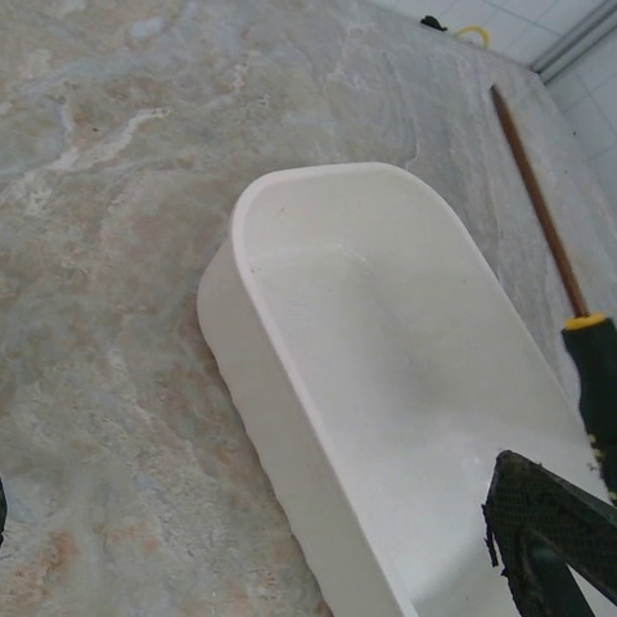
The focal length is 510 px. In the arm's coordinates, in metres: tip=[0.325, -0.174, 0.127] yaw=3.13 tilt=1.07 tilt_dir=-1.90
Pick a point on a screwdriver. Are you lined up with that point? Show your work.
Screwdriver: at (616, 404)
Spot straight below the gripper: (85, 536)
Offset right in the picture: about 0.159 m
Offset up in the picture: about 0.041 m
Picture right, in the arm's axes = (cos(yaw), sin(yaw)) = (cos(3.13), sin(3.13)) = (-1.000, 0.012)
Picture up, in the arm's axes = (-sin(yaw), cos(yaw)) = (-0.012, -1.000)
Move = offset right * picture right + offset up * picture up = 0.159 * (-1.000, 0.012) + 0.041 * (-0.012, -1.000) = (-0.159, -0.039) m
New position = tip + move = (0.325, -0.174) + (-0.159, -0.039) = (0.166, -0.213) m
Distance to move = sqrt((-0.159)^2 + (-0.039)^2) = 0.164 m
Lined up (within 0.02 m)? 0.164 >= 0.02, so no
